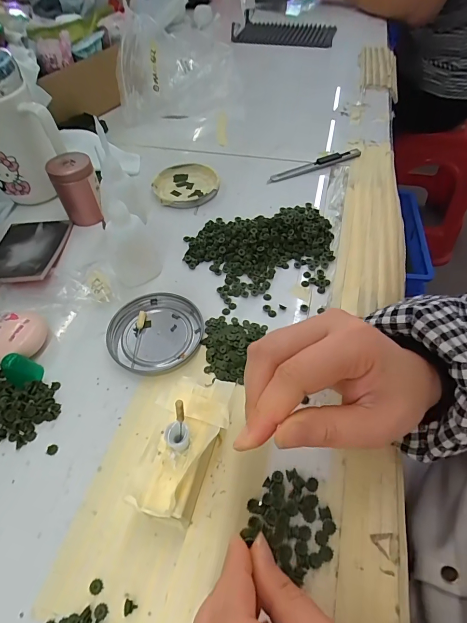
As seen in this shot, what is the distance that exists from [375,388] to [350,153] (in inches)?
15.12

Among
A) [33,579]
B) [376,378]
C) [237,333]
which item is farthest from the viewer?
[237,333]

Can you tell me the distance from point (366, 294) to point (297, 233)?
9.4 centimetres

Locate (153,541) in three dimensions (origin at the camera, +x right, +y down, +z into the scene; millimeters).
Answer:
(-48, 138, 216)

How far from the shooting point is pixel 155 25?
0.531 meters

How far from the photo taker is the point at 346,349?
17.5 centimetres

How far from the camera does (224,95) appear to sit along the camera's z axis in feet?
2.039

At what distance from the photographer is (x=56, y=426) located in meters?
0.263

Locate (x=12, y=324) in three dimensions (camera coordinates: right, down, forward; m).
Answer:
(-0.180, 0.010, 0.292)

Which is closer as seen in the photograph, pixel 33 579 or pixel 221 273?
pixel 33 579

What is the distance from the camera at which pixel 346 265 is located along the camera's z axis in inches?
13.48

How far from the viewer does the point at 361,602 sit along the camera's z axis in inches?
7.74

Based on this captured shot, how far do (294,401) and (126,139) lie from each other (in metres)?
0.519

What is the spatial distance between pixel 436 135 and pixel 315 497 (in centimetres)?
126.6

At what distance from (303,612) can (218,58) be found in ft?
2.326

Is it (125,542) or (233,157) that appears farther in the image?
(233,157)

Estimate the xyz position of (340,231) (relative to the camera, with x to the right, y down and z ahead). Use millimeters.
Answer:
(112, -84, 373)

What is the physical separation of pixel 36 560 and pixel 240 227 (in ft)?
1.004

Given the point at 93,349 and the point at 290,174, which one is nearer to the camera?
the point at 93,349

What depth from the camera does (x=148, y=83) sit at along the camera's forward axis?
54.6 cm

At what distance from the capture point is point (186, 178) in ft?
1.488

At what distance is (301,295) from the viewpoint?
330 mm

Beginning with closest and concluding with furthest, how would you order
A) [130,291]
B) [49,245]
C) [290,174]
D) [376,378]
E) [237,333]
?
[376,378], [237,333], [130,291], [49,245], [290,174]
